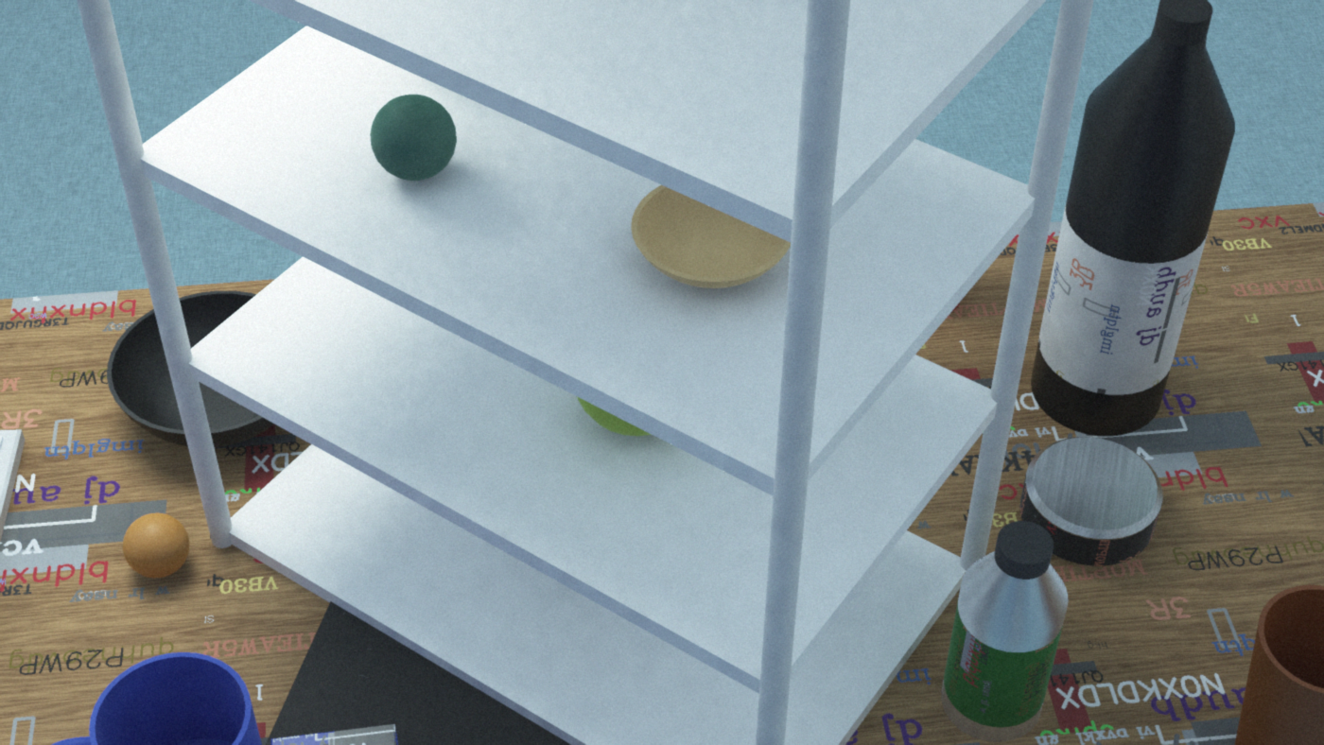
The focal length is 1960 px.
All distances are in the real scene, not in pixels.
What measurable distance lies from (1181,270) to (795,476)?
1.511ft

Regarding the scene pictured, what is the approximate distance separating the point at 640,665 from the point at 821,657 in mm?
107

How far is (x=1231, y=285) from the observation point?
4.598 feet

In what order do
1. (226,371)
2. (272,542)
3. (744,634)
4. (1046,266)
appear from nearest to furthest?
(744,634)
(226,371)
(272,542)
(1046,266)

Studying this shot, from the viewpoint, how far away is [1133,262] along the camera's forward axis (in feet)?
3.896

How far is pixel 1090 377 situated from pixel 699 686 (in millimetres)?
335

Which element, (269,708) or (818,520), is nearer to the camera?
(818,520)

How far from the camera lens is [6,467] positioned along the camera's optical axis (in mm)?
1254

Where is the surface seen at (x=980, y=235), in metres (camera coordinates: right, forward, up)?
(0.158, 0.968, 0.068)

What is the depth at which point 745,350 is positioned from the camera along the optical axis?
0.911 m

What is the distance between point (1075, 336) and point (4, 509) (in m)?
0.689

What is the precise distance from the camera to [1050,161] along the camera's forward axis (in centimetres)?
97.0

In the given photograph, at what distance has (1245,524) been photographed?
4.085 ft

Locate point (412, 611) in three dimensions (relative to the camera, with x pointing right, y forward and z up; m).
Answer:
(-0.150, 1.178, -0.144)

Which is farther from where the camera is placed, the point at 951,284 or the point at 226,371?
the point at 226,371

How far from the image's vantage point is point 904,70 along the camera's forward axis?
2.674 feet

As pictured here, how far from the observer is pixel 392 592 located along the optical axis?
118.8 centimetres
